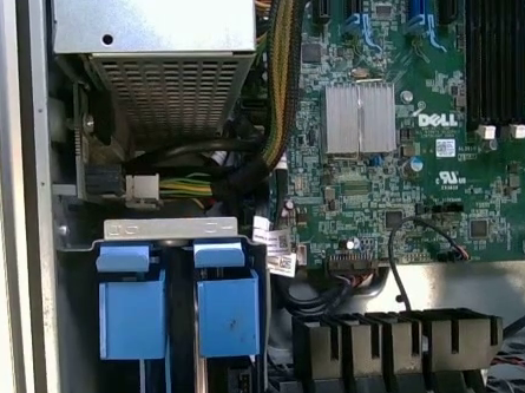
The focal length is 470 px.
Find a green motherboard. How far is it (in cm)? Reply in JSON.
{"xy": [507, 194], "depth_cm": 29.9}
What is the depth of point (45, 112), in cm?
13.6
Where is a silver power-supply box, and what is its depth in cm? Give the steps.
Pixel: (161, 27)
Endpoints: (54, 50), (254, 50)
Span in the image = 254 - 54 = 200 px
True span: about 6.1 cm
Depth = focal length * true span / span in the image = 470 * 6.1 / 200 = 14.3 cm
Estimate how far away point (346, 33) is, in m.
0.288
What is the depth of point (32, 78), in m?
0.135
